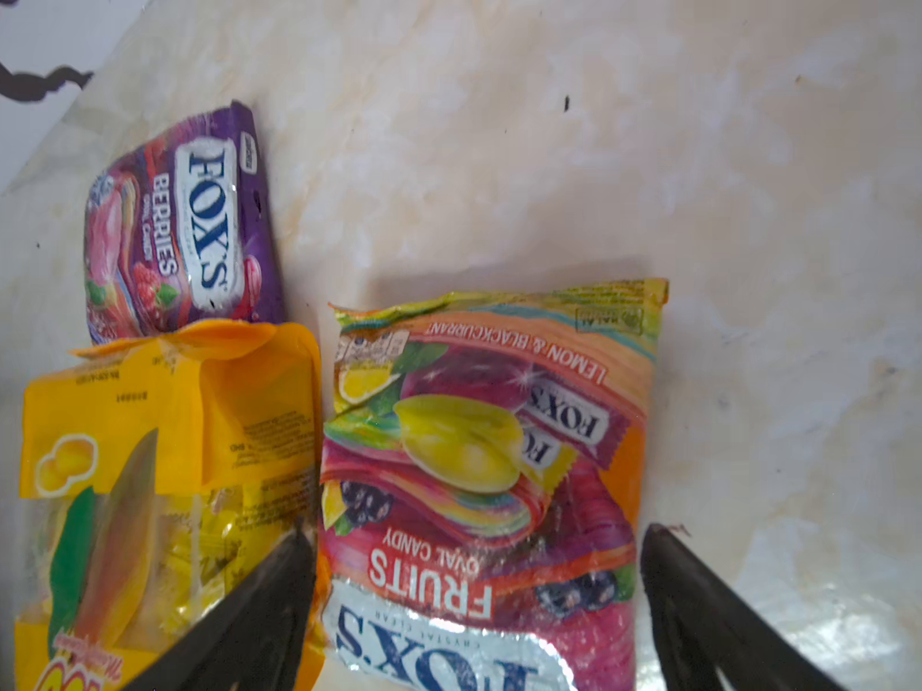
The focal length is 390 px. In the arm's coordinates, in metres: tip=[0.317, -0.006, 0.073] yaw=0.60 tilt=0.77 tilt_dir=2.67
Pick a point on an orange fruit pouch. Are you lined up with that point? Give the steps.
Orange fruit pouch: pixel (485, 442)
Spot straight below the gripper: (508, 519)
Gap right in the picture ≈ -0.007 m
Gap up in the picture ≈ 0.022 m
Picture right, in the arm's axes = (cos(yaw), sin(yaw)) = (cos(0.60), sin(0.60)) = (0.825, 0.565)
Picture up, in the arm's axes = (-sin(yaw), cos(yaw)) = (-0.565, 0.825)
Move = gap right × picture right + gap up × picture up = -0.007 × (0.825, 0.565) + 0.022 × (-0.565, 0.825) = (-0.018, 0.014) m
New position = tip + move = (0.317, -0.006) + (-0.018, 0.014) = (0.299, 0.008) m
Distance to move = √((-0.018)² + 0.014²) = 0.023 m
Lined up (within 0.02 m)? 0.023 ≥ 0.02, so no
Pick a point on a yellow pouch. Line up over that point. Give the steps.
Yellow pouch: pixel (170, 435)
Spot straight below the gripper: (508, 519)
Gap right in the picture ≈ -0.131 m
Gap up in the picture ≈ 0.022 m
Picture right, in the arm's axes = (cos(yaw), sin(yaw)) = (cos(0.60), sin(0.60)) = (0.825, 0.565)
Picture up, in the arm's axes = (-sin(yaw), cos(yaw)) = (-0.565, 0.825)
Move = gap right × picture right + gap up × picture up = -0.131 × (0.825, 0.565) + 0.022 × (-0.565, 0.825) = (-0.121, -0.056) m
New position = tip + move = (0.317, -0.006) + (-0.121, -0.056) = (0.196, -0.062) m
Distance to move = √((-0.121)² + (-0.056)²) = 0.133 m
Lined up to begin with (within 0.02 m)? 0.133 ≥ 0.02, so no
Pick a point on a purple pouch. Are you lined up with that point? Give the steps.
Purple pouch: pixel (177, 236)
Spot straight below the gripper: (508, 519)
Gap right in the picture ≈ -0.188 m
Gap up in the picture ≈ 0.119 m
Picture right, in the arm's axes = (cos(yaw), sin(yaw)) = (cos(0.60), sin(0.60)) = (0.825, 0.565)
Picture up, in the arm's axes = (-sin(yaw), cos(yaw)) = (-0.565, 0.825)
Move = gap right × picture right + gap up × picture up = -0.188 × (0.825, 0.565) + 0.119 × (-0.565, 0.825) = (-0.222, -0.008) m
New position = tip + move = (0.317, -0.006) + (-0.222, -0.008) = (0.095, -0.014) m
Distance to move = √((-0.222)² + (-0.008)²) = 0.222 m
Lined up (within 0.02 m)? 0.222 ≥ 0.02, so no
